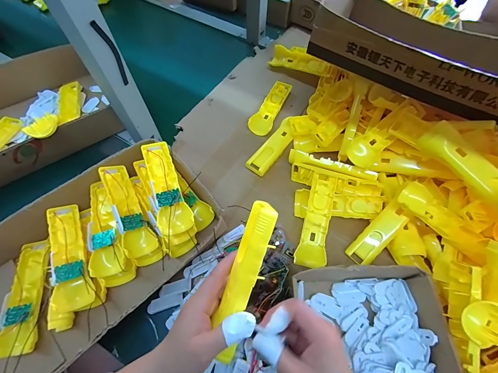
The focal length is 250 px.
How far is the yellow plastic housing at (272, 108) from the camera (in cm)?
59.0
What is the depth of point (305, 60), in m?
0.617
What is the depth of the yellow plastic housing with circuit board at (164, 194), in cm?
41.5
